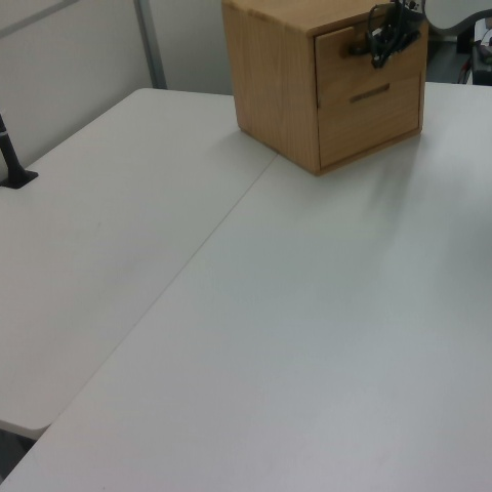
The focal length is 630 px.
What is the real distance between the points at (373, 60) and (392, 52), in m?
0.042
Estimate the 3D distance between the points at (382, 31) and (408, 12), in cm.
6.9
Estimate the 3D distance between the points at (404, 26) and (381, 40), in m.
0.083
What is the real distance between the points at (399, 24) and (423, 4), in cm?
15.1
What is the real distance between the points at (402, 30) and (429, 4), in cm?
18.3
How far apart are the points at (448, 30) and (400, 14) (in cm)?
17.5
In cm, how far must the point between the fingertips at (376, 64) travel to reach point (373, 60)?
2.4
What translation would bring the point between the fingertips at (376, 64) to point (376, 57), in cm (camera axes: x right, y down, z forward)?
-0.4, -0.3, -3.4
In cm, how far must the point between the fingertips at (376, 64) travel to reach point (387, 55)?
3.7
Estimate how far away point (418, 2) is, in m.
1.151
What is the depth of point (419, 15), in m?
1.191
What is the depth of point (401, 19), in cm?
120.0
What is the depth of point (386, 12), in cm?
122.4
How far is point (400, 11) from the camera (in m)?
1.189
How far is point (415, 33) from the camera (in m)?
1.292
